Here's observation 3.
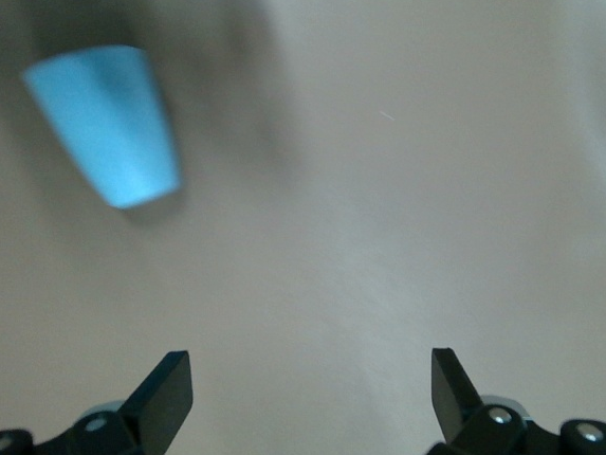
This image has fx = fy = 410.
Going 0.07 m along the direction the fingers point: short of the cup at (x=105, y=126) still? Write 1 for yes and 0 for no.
1
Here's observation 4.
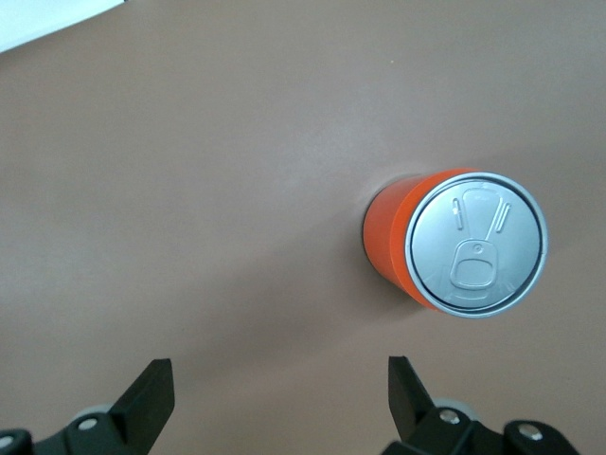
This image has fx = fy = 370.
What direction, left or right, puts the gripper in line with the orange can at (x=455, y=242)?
right
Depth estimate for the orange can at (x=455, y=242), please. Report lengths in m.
around 0.412 m
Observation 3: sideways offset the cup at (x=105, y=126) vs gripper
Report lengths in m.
0.149 m left
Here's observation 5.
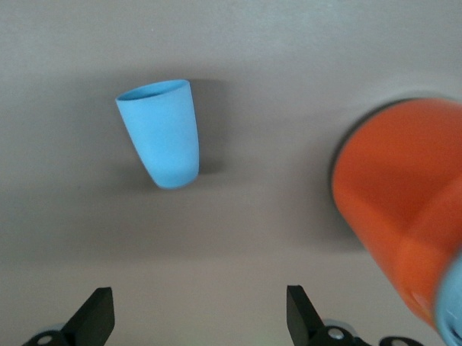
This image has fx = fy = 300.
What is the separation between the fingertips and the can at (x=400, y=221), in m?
around 0.169 m
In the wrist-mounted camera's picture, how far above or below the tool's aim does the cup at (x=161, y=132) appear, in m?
0.096 m up
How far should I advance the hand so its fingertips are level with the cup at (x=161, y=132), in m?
around 0.152 m
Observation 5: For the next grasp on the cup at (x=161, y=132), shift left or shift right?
left
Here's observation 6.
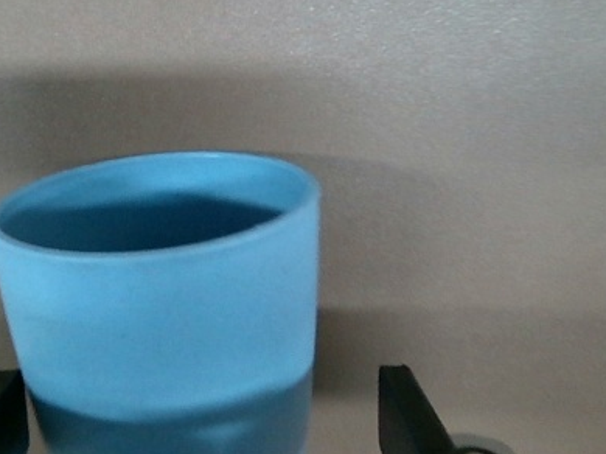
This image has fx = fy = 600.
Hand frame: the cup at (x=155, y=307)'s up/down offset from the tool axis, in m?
0.039 m up
